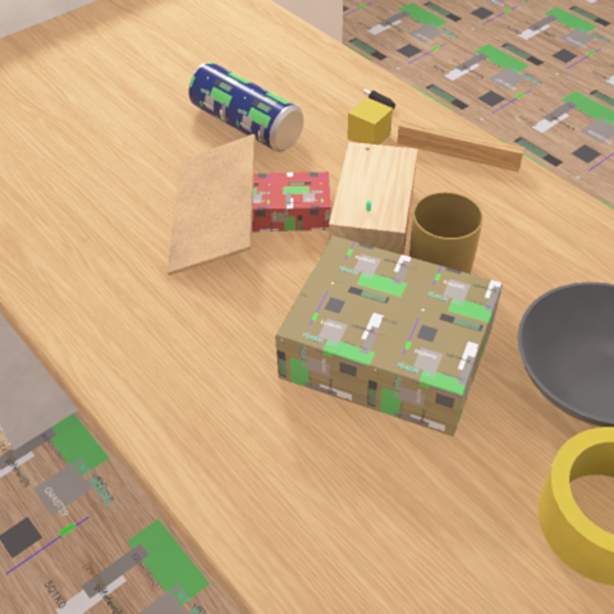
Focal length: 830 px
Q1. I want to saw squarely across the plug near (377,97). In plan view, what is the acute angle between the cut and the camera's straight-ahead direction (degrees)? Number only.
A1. 44

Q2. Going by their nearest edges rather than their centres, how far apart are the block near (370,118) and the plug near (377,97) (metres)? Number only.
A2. 0.033

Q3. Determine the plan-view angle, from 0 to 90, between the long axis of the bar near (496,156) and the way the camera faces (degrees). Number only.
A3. 67

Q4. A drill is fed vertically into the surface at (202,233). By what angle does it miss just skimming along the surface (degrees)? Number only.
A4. 68

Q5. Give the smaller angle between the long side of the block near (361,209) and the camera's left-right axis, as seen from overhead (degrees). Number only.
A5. 80

